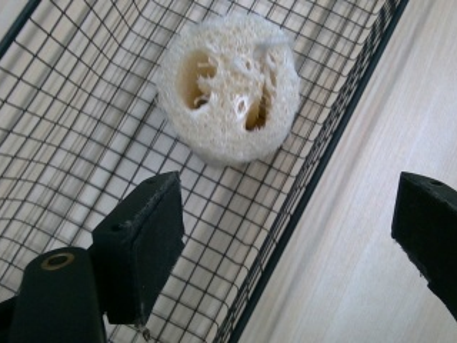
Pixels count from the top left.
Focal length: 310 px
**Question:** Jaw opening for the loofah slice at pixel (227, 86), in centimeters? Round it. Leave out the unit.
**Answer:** 6

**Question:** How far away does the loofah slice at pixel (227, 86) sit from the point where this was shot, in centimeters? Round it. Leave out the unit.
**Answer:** 13

